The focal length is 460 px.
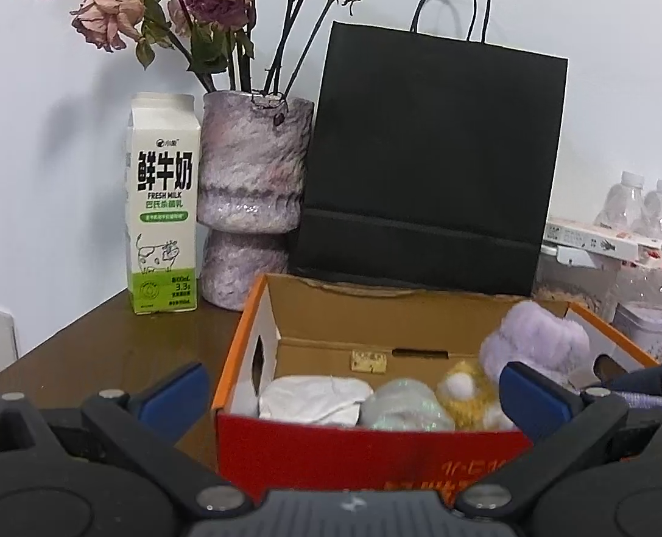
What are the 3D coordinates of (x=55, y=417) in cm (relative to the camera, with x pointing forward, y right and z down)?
(8.5, -6.2, 3.4)

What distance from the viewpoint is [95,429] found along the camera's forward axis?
0.080m

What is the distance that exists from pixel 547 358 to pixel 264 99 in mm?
347

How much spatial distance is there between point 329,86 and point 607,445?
1.388 ft

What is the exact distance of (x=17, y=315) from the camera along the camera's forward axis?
2.284 ft

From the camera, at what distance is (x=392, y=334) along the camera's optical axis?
437mm

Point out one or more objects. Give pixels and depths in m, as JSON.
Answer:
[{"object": "fluffy lilac plush", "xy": [533, 342], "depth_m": 0.250}, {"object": "milk carton", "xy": [162, 208], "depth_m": 0.439}, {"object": "yellow plush toy", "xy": [471, 389], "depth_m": 0.287}, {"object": "black paper bag", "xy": [424, 165], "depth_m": 0.440}, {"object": "white crumpled packet", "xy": [311, 396], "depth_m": 0.296}]

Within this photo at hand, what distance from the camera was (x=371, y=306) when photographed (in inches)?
16.87

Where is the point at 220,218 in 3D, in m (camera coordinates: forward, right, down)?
(0.459, -0.115, -0.051)

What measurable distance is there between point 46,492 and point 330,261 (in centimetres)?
42.4

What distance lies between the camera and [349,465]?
0.696 feet

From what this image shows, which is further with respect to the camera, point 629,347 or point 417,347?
point 417,347

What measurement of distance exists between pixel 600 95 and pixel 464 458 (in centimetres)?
51.1

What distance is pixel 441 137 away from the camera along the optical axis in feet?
1.412

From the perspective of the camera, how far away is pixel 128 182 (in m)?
0.423

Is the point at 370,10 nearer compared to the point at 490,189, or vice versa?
the point at 490,189

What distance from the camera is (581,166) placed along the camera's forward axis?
20.41 inches
